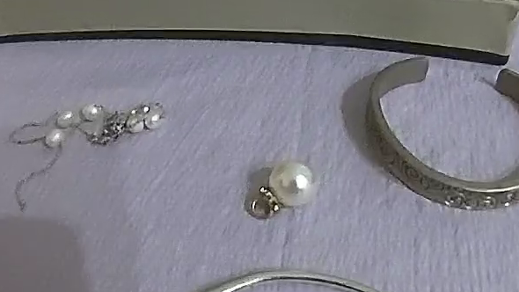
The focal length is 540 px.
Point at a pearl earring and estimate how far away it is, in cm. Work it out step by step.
Pixel: (292, 183)
Edge pixels: (249, 198), (314, 175)
Apparent size = √((314 - 249)² + (198 - 175)²) = 69 px
Physical size ≈ 2.0 cm
Distance from the camera = focal length × physical size / apparent size = 540 × 2.0 / 69 = 15.7 cm
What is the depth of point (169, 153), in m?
0.166
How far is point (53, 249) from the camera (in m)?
0.145
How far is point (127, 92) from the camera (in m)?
0.185
